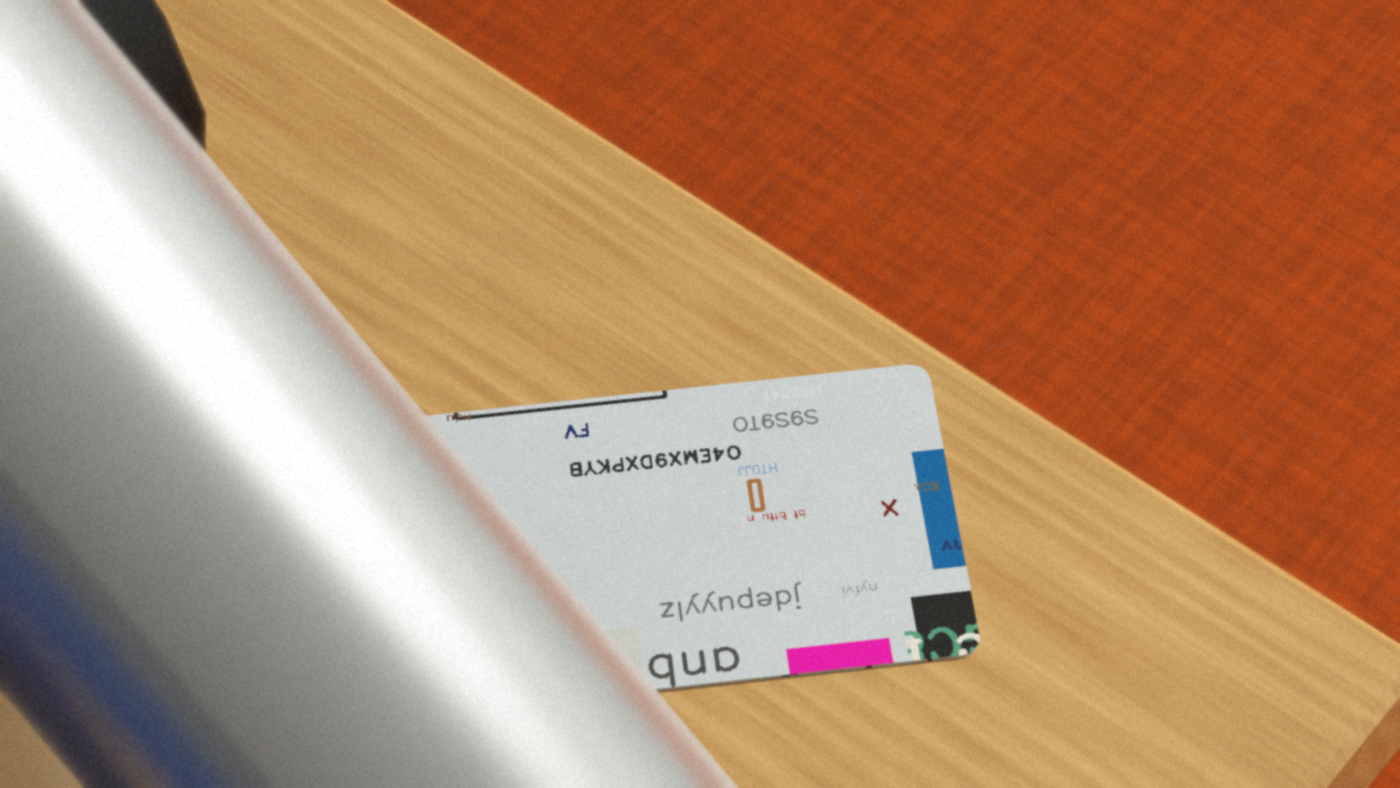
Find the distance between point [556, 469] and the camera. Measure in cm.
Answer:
50.4
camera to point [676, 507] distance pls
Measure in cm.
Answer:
49.9
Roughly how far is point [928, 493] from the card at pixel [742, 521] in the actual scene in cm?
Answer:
2.9
